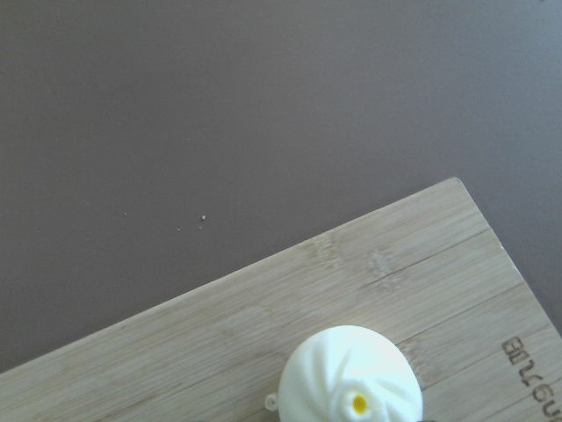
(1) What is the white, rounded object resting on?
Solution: The white, rounded object is resting on a wooden board.
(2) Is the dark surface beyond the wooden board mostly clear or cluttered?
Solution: The dark surface is mostly clear, with only a few tiny specks on it.
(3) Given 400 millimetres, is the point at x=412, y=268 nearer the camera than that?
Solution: yes
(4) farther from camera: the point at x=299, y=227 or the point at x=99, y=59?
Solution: the point at x=99, y=59
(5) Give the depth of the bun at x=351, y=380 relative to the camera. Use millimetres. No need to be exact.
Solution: roughly 157 millimetres
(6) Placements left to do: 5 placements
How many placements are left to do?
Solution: 5 placements
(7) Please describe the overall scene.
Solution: A light wooden board with dark markings near its right side lies on a plain, dark greyish-brown surface. A white, rounded object with swirled folds and a yellow centre sits on the board near the bottom of the view. A few tiny specks are scattered on the dark surface.
